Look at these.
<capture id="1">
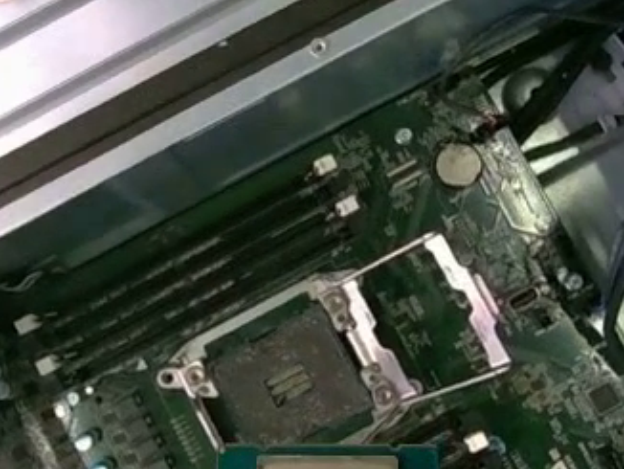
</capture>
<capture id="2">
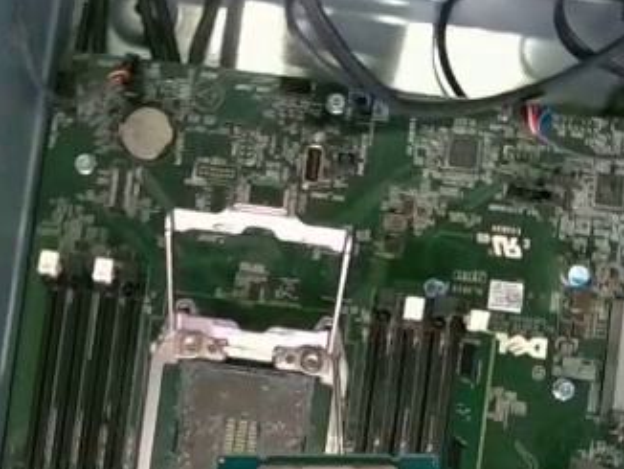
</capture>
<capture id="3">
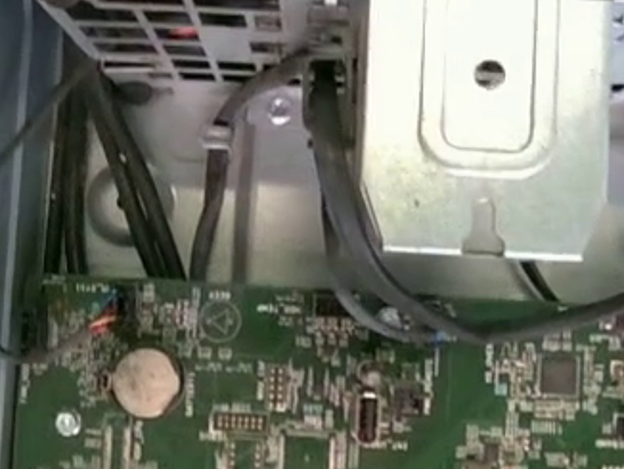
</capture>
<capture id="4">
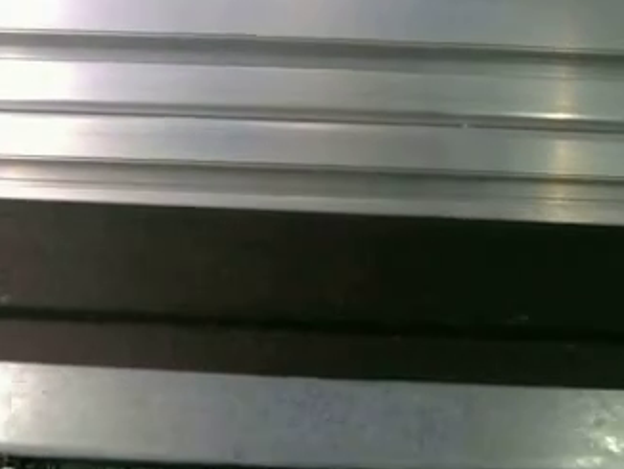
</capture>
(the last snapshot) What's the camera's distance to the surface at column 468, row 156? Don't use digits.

twenty-four centimetres

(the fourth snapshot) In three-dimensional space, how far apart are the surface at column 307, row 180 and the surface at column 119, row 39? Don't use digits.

seven centimetres

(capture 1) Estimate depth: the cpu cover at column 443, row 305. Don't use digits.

thirty-four centimetres

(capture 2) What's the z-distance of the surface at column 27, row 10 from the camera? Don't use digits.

twenty-seven centimetres

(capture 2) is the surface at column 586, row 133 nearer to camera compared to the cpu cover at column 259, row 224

no

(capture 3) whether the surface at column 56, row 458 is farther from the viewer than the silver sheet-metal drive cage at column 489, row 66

yes

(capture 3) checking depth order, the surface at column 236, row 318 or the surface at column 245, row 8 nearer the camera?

the surface at column 245, row 8

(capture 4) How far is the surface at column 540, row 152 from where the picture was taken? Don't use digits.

twenty-four centimetres

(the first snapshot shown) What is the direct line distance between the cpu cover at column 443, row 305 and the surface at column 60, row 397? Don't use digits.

eighteen centimetres

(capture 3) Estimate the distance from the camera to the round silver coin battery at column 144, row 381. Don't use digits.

twenty-two centimetres

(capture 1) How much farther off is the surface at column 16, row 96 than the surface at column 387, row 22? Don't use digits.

sixteen centimetres

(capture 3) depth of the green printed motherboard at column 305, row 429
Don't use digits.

twenty-three centimetres

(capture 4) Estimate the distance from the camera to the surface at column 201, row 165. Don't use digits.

twenty-three centimetres

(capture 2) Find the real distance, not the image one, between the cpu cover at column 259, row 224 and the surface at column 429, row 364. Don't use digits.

nine centimetres

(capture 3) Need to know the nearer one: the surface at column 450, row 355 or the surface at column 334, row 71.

the surface at column 334, row 71

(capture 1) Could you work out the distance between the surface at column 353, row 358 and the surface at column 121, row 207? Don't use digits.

twelve centimetres

